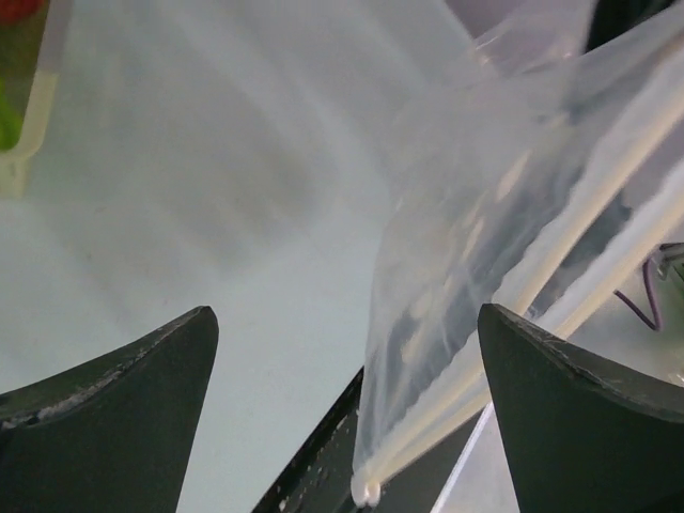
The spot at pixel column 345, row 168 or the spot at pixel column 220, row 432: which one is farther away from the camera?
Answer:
spot at pixel column 345, row 168
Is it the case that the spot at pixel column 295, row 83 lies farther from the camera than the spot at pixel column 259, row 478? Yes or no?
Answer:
yes
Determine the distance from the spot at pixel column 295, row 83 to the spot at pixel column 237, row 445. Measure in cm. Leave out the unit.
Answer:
34.9
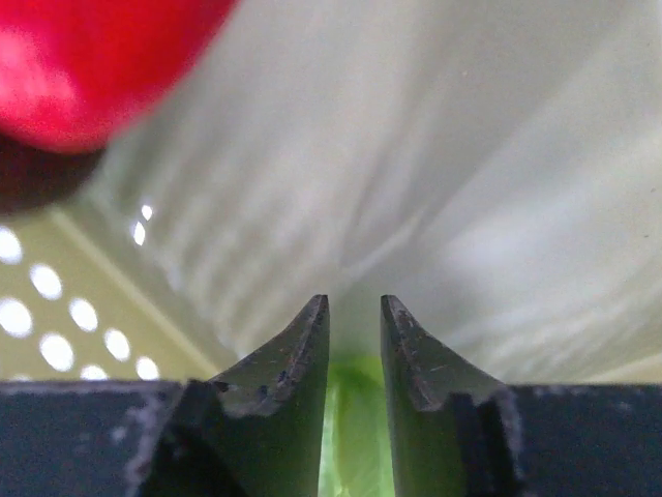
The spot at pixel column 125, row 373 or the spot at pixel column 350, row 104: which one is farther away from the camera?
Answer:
spot at pixel column 125, row 373
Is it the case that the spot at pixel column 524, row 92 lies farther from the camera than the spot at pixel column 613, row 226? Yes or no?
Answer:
no
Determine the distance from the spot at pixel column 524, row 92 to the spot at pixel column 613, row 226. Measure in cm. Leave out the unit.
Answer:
6.3
